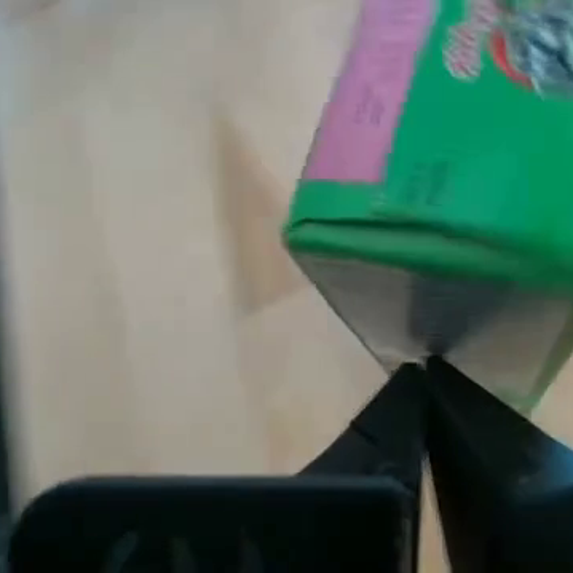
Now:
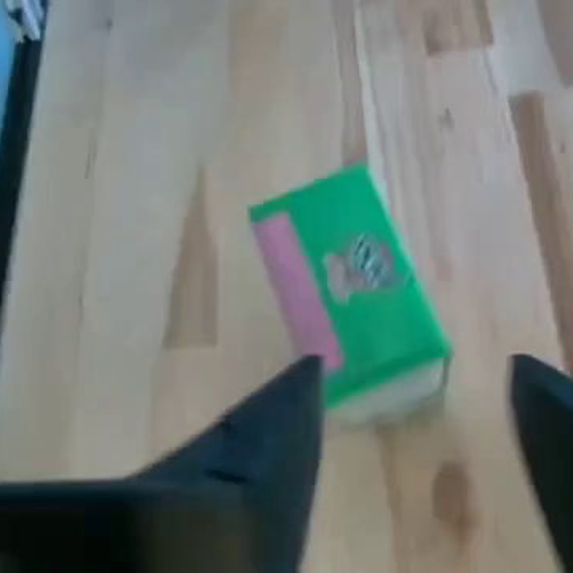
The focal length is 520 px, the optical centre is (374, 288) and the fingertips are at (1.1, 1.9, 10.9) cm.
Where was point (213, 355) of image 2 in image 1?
[298, 304]
